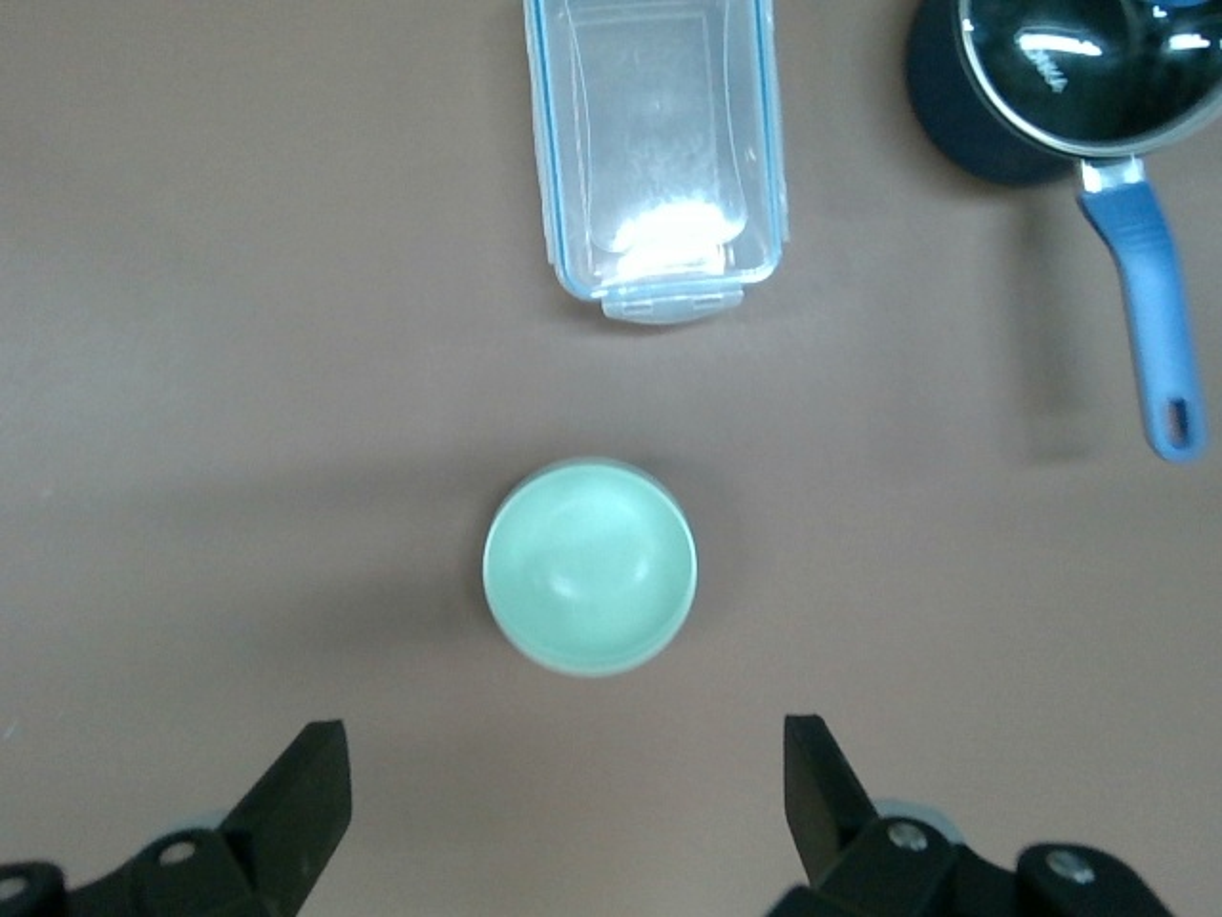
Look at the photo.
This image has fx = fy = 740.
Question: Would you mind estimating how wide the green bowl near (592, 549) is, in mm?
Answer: 138 millimetres

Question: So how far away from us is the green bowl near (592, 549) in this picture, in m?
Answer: 0.500 metres

